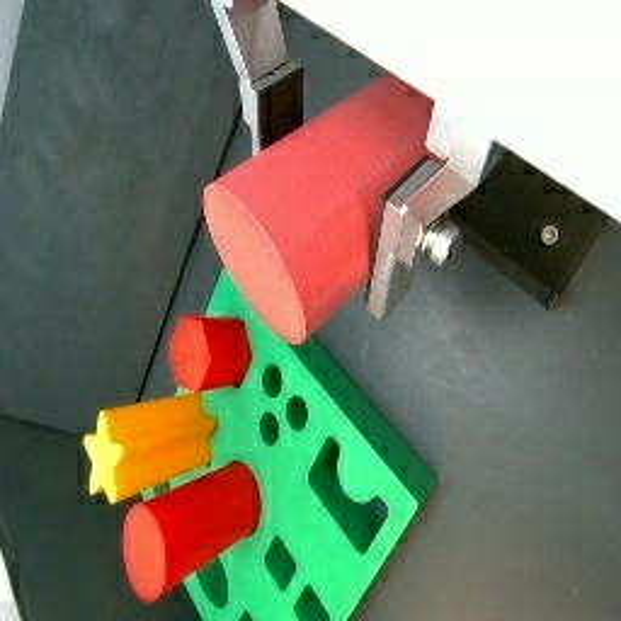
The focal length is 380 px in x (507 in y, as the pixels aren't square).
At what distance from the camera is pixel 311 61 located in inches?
14.58

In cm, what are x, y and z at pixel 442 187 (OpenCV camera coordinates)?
(3.8, -2.6, 10.3)

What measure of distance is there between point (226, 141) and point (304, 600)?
0.353 metres

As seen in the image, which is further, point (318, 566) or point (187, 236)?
point (187, 236)

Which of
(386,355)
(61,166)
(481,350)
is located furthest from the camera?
(61,166)

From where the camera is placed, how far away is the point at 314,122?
145 mm

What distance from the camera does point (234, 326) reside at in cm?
33.7

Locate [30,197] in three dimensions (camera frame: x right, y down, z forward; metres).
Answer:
(-0.297, -0.094, 0.409)

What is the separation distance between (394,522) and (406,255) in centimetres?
20.1

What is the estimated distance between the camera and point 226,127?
16.34 inches

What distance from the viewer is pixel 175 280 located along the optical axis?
465 millimetres

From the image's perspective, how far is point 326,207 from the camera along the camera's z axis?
123mm

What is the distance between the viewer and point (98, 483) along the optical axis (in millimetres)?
299

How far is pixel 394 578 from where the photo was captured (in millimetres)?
319

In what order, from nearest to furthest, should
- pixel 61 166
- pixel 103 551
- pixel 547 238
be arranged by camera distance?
pixel 547 238 < pixel 61 166 < pixel 103 551

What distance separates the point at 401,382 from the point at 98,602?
0.371m

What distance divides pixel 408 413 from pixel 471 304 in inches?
3.27

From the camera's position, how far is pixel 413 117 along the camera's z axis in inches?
5.82

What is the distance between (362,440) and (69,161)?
372mm

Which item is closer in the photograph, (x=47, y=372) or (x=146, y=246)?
(x=146, y=246)

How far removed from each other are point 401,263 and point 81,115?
40.1cm

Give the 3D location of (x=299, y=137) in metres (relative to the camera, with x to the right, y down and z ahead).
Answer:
(-0.001, -0.048, 0.138)

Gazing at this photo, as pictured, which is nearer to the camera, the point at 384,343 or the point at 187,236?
the point at 384,343
